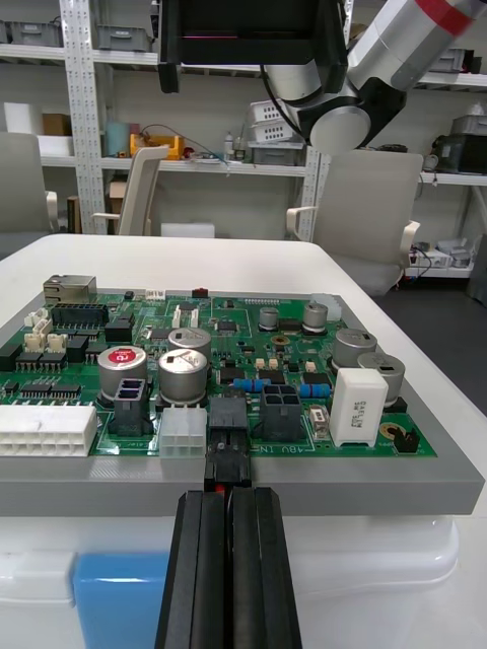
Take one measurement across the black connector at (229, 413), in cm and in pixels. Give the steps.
True size ≈ 1.2 cm
Opposite edges: (209, 413), (247, 413)
Size in the image = 247 - 209 = 38 px
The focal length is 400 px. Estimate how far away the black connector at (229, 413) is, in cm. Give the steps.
Depth = focal length × true size / size in the image = 400 × 1.2 / 38 = 12.6 cm
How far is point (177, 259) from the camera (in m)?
0.870
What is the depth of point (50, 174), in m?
2.797
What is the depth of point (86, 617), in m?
0.145
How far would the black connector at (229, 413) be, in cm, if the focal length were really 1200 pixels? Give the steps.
Depth = focal length × true size / size in the image = 1200 × 1.2 / 38 = 37.9 cm
